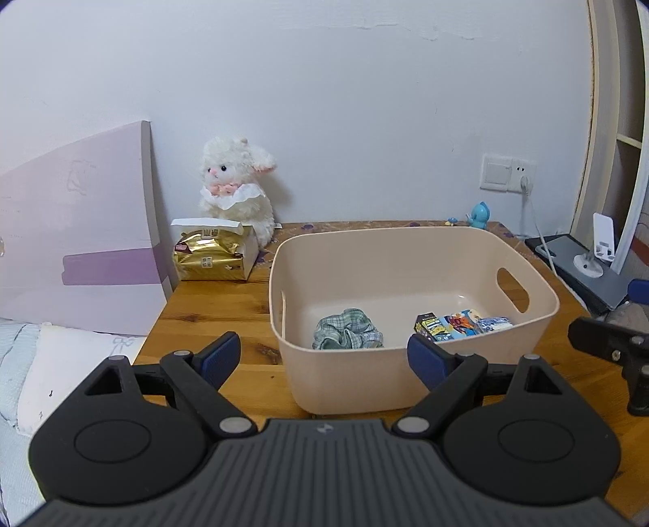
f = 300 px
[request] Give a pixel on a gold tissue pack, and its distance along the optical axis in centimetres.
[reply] (213,253), 49.6 centimetres
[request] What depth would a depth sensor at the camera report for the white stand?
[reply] 58.4 centimetres.
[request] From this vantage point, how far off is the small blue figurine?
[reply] 63.5 centimetres.
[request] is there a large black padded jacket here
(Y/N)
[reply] N.
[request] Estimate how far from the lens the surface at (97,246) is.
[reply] 60.9 centimetres.
